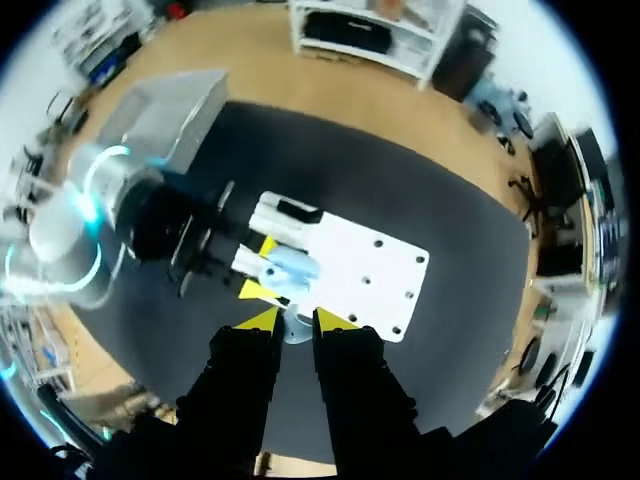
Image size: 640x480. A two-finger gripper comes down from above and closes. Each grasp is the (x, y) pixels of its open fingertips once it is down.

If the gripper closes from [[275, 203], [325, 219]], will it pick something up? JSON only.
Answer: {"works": true}

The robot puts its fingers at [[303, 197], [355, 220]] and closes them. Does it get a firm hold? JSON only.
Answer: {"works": false, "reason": "slips"}

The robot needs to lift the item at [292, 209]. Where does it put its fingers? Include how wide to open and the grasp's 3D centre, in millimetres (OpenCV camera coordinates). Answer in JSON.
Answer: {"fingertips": [[294, 227], [303, 203]], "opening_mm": 41, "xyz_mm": [-11, -27, 318]}

